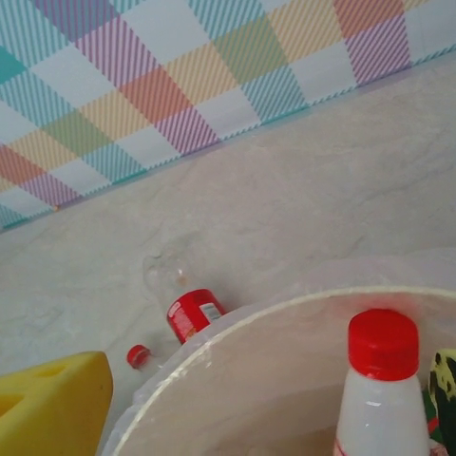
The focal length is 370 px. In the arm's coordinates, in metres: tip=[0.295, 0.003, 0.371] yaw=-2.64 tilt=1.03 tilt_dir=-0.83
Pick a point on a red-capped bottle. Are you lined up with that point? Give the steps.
Red-capped bottle: at (382, 381)
Where the gripper would land if it went straight down: (346, 401)
Gap right in the image: about 0.018 m
Gap up in the image: about 0.006 m
Image right, in the arm's axes = (cos(yaw), sin(yaw)) = (cos(-2.64), sin(-2.64)) = (-0.877, -0.481)
Image up, in the arm's axes = (-sin(yaw), cos(yaw)) = (0.481, -0.877)
Move = gap right * image right + gap up * image up = 0.018 * (-0.877, -0.481) + 0.006 * (0.481, -0.877) = (-0.013, -0.014) m
Goal = tip + move = (0.295, 0.003) + (-0.013, -0.014) = (0.282, -0.011) m
Distance to move = sqrt((-0.013)^2 + (-0.014)^2) = 0.019 m
Lined up (within 0.02 m)? 0.019 < 0.02, so yes
